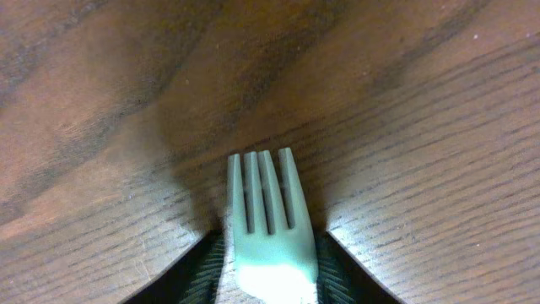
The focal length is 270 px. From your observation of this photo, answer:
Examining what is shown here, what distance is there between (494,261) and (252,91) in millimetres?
102

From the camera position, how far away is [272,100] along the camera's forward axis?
7.4 cm

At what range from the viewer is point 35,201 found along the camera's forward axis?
88mm

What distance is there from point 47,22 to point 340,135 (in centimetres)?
8.1

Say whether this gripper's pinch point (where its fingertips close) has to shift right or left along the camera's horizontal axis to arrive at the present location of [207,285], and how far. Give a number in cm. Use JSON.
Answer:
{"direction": "left", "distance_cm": 1.7}

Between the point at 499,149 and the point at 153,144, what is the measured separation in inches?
3.95

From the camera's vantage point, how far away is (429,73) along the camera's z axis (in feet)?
0.233

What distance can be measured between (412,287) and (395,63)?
8.2cm

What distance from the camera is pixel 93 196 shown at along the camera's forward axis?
0.285 ft

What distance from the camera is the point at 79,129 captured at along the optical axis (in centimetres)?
7.8

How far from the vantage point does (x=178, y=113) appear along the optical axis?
3.00 inches

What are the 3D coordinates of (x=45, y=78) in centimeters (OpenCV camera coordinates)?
(-5.9, -2.0, 7.3)

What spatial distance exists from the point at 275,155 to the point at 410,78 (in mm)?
42

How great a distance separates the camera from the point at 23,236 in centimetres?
9.4

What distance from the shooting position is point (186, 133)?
7.8 cm

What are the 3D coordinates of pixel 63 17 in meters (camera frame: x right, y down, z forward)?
(-0.050, -0.033, 0.067)

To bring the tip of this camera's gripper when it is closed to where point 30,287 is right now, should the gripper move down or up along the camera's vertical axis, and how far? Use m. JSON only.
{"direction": "down", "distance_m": 0.017}

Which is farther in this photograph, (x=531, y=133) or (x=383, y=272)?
(x=383, y=272)

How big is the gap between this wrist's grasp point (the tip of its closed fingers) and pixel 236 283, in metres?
0.019

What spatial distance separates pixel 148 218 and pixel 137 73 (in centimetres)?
4.7

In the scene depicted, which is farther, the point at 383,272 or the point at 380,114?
the point at 383,272

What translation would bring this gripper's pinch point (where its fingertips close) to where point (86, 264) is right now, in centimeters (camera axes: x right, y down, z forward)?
(-6.6, 0.7, 0.4)

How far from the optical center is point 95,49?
7.0 centimetres

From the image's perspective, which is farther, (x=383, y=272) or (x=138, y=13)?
(x=383, y=272)

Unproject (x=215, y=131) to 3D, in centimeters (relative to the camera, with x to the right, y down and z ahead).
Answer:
(-1.5, -0.6, 7.8)
